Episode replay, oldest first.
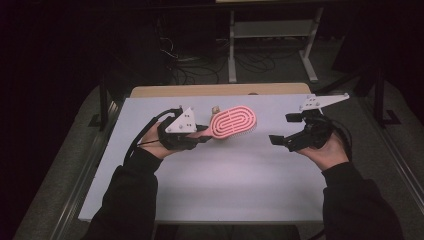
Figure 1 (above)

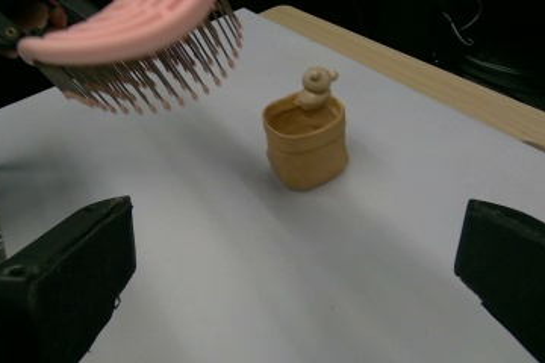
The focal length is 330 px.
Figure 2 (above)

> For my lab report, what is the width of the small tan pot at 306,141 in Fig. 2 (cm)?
About 7.1 cm.
